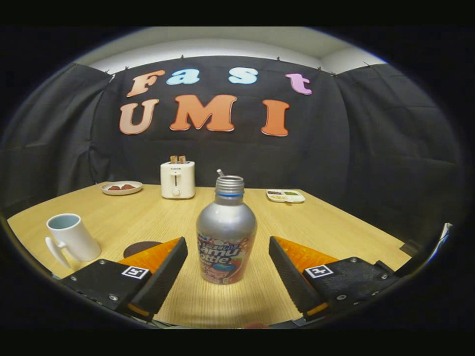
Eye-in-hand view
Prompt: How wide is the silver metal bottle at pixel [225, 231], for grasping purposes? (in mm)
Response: Roughly 70 mm

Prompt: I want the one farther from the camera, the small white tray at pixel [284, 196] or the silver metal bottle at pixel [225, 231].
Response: The small white tray

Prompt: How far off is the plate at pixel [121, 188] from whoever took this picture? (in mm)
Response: Roughly 694 mm

